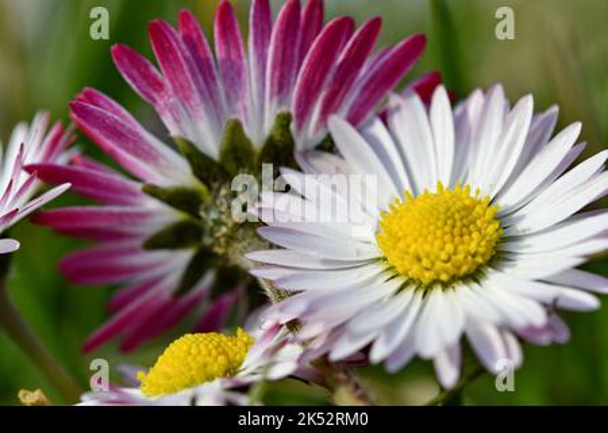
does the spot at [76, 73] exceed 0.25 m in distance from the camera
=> no
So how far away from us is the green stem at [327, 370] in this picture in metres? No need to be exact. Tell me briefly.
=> Roughly 0.08 m from the viewpoint.
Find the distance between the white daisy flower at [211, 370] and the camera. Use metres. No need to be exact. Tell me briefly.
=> 0.09 m.
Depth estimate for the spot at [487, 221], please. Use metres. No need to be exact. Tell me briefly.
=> About 0.09 m from the camera.
